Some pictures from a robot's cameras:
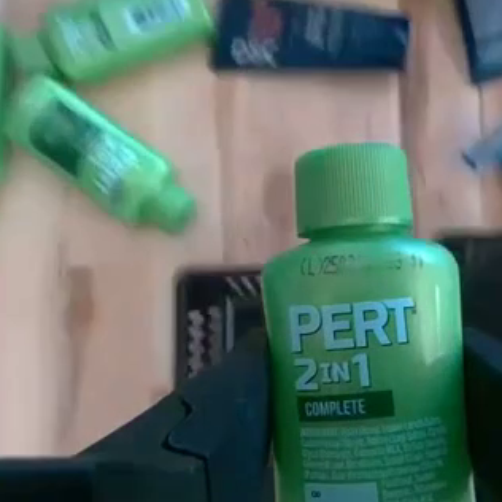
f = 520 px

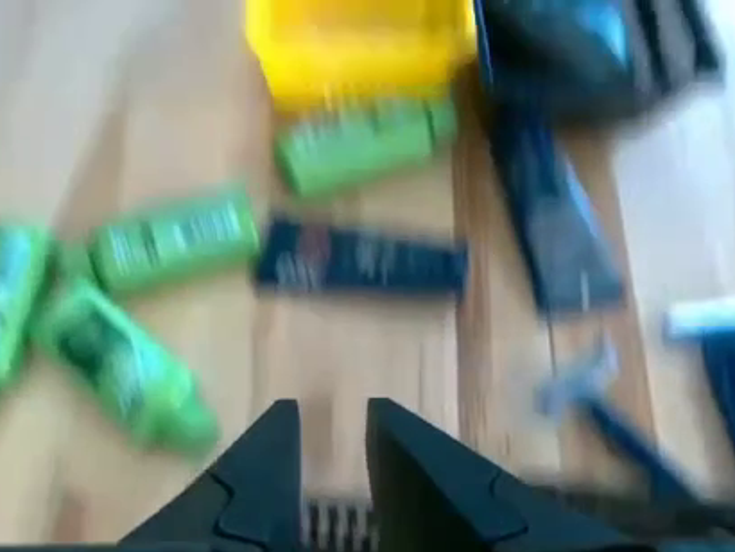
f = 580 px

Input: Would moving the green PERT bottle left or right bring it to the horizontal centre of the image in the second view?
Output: right
